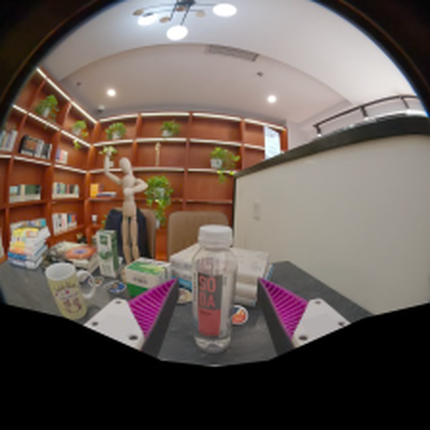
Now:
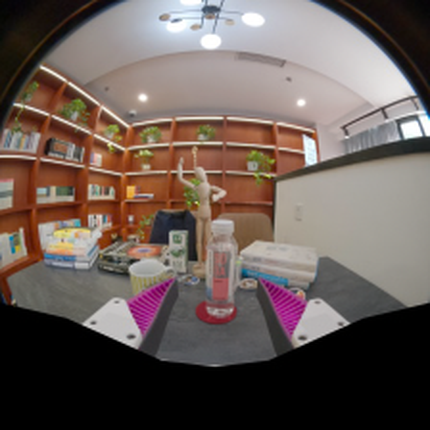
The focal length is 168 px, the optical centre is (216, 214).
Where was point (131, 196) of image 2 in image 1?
[94, 195]
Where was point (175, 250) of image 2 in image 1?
[103, 252]
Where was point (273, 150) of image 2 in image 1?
[239, 147]
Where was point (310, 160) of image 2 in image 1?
[271, 153]
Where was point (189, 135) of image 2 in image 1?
[153, 131]
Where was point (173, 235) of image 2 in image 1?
[100, 235]
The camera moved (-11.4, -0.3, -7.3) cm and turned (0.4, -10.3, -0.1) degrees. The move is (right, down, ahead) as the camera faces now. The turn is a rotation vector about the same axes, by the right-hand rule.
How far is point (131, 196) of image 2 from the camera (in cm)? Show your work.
Same point in image 1: (94, 195)
Lens distortion: too large to triangulate
Depth ~ 239.4 cm
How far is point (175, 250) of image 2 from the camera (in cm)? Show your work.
Same point in image 1: (103, 252)
Lens distortion: too large to triangulate
Depth ~ 49.6 cm
